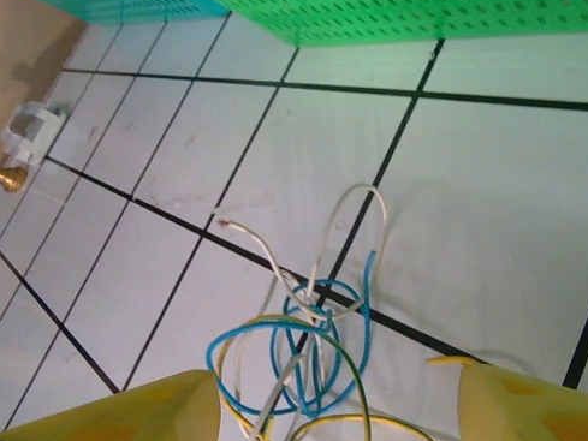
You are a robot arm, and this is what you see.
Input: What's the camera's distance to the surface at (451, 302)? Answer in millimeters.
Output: 168 mm
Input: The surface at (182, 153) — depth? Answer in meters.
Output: 0.33 m
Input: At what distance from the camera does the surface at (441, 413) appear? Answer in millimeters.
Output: 155 mm
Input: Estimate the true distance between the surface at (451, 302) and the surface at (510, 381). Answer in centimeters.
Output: 9 cm
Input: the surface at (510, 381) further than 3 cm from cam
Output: yes
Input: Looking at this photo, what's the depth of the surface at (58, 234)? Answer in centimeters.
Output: 40 cm
